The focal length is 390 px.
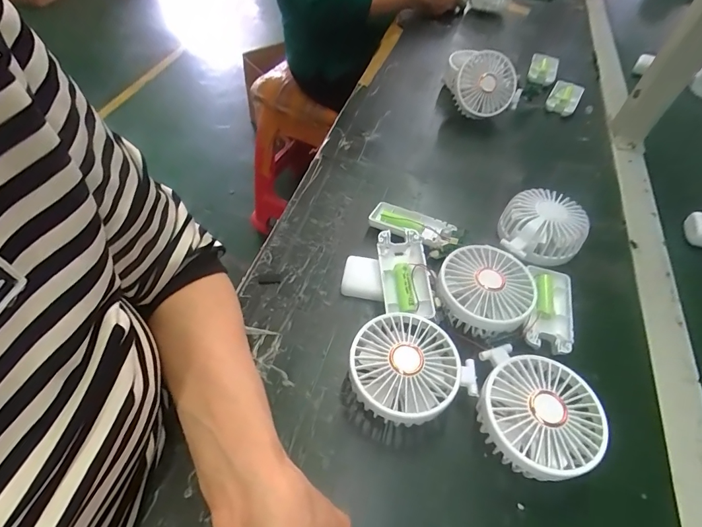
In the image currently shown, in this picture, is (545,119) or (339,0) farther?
(339,0)

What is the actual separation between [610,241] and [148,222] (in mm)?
487

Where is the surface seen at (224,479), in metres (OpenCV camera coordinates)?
(-0.072, 0.124, 0.222)

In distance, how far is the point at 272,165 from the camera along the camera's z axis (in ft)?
3.992

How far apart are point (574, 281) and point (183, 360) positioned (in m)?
0.389

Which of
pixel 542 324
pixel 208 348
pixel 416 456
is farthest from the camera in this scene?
pixel 542 324

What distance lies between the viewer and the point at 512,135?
61.8 centimetres

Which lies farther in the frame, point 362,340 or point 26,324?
point 362,340

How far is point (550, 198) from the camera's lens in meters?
0.439

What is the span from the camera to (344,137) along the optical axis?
55.3cm

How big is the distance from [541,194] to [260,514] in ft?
1.347

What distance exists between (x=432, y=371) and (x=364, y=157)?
12.78 inches

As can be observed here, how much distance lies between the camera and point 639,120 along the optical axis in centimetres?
56.9

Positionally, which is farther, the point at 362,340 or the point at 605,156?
the point at 605,156

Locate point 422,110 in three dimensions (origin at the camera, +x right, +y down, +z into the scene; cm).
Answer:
(11.5, -24.3, 63.1)

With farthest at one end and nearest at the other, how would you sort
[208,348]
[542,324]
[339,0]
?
[339,0] → [542,324] → [208,348]

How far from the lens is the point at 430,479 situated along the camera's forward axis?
29.9 cm

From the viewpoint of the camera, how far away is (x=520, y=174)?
539 millimetres

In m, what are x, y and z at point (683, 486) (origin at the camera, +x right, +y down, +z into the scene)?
(0.258, 0.174, 0.306)

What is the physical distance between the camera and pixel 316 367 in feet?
1.127

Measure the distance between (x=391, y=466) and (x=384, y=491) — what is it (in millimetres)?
18

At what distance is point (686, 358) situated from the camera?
1.232 feet

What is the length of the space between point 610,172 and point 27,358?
636 mm
